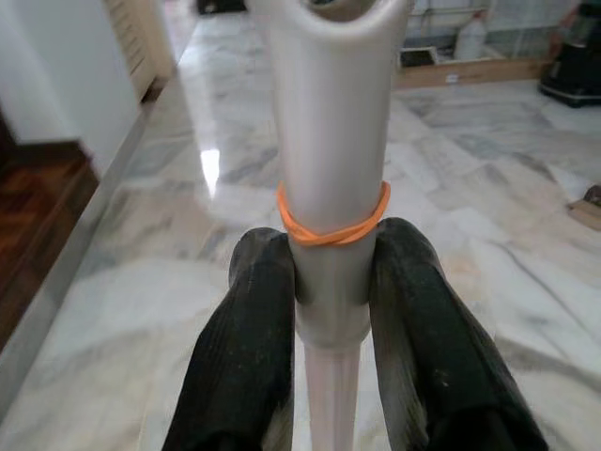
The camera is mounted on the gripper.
the spot at (485,293) further from lens than the white broom handle at (331,141)
Answer yes or no. Yes
Is the spot at (287,212) more than 46mm from where the picture was taken? Answer yes or no. Yes
Work out whether the spot at (321,212) or the spot at (536,349) is the more distant one. Use a full sentence. Between the spot at (536,349) and the spot at (321,212), the one that lies farther from the camera is the spot at (536,349).
What distance is the spot at (506,333) from the camera at (millimeters)? Use a full sentence. The depth of the spot at (506,333) is 890mm.
From this vantage point, how far off is the spot at (373,184) (millimeters)? Use a full sentence. The depth at the spot at (373,184) is 71mm.
Checking: how far is the spot at (536,349) from the white broom handle at (331,141) (millimeters)? Use a full sentence. Going straight from the spot at (536,349) to the white broom handle at (331,141) covers 995mm.
Determine whether the spot at (301,210) is positioned at a distance of less than 40mm from the camera. Answer yes or no. No
Roughly how far is the spot at (373,184) from the spot at (506,333) in the actual scene (millimeters)? Use a full sentence. The spot at (373,184) and the spot at (506,333) sit about 975mm from each other.
